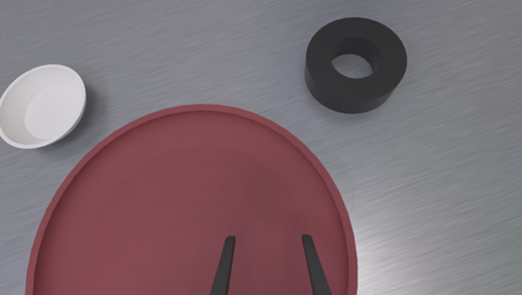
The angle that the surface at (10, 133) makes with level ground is 57°.
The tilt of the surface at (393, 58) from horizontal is 0°.
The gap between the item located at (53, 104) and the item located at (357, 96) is 0.15 meters.
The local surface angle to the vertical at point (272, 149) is 67°.
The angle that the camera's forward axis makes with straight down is 19°.
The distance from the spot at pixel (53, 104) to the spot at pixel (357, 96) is 0.22 meters.
